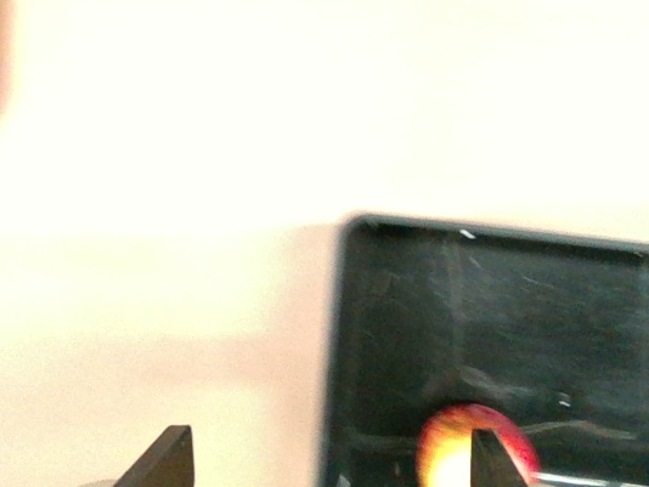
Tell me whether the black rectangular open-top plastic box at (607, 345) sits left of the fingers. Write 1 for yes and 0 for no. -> 0
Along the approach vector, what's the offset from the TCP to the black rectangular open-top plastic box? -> 15.6 centimeters
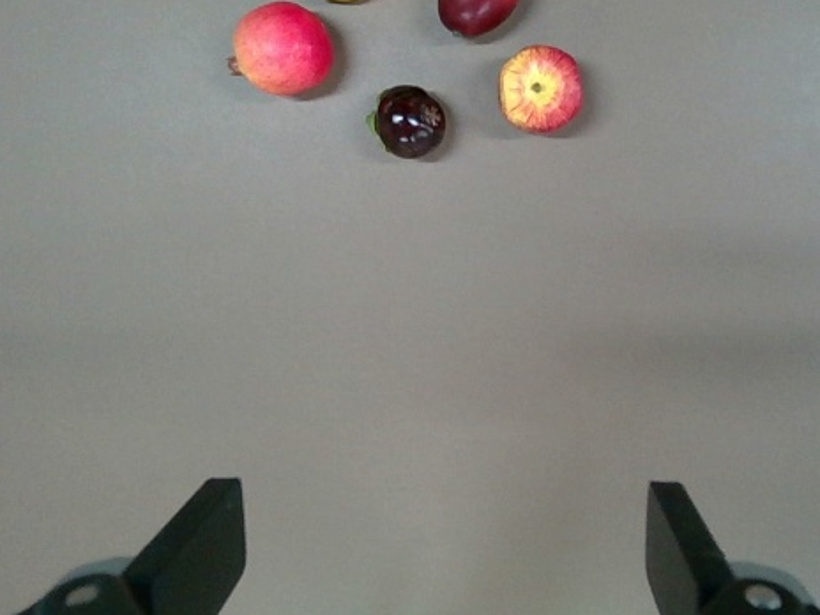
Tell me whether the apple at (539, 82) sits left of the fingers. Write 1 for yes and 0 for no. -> 0
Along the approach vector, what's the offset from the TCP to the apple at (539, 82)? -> 39.1 centimeters
